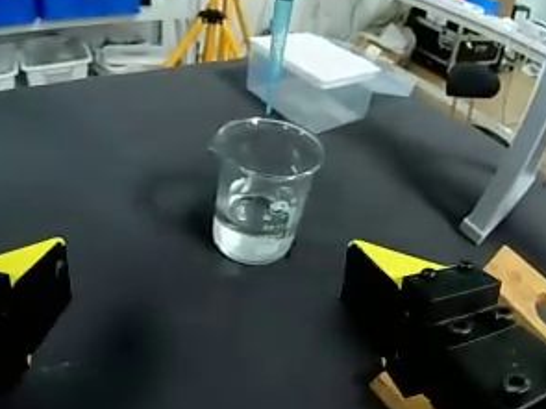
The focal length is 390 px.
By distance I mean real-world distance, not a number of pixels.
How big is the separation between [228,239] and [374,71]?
10.71 inches

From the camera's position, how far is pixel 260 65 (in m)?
0.432

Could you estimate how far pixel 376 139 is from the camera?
0.425 meters

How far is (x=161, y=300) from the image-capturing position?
0.764 ft

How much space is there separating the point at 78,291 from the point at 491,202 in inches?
12.68

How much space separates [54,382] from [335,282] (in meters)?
0.188

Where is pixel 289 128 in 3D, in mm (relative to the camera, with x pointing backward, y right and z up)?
(-255, 11, 50)

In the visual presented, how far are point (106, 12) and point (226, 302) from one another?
1.446 m

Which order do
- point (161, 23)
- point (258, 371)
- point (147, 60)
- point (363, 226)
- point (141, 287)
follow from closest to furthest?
1. point (258, 371)
2. point (141, 287)
3. point (363, 226)
4. point (147, 60)
5. point (161, 23)

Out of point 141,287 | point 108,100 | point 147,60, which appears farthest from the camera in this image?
point 147,60

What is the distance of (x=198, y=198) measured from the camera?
309mm

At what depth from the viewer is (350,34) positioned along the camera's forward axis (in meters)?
2.878

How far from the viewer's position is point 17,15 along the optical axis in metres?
1.091

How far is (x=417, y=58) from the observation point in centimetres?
305.4

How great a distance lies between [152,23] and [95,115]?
72.54 inches

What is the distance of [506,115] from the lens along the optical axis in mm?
2605

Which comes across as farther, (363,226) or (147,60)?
(147,60)

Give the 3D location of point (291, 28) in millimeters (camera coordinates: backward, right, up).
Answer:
(-2615, 159, 1252)

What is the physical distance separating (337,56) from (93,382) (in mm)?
403

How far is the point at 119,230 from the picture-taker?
0.267 metres

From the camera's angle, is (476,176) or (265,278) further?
(476,176)

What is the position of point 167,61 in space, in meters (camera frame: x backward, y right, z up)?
(-1.534, -0.446, 0.600)

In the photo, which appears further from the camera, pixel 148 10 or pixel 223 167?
pixel 148 10
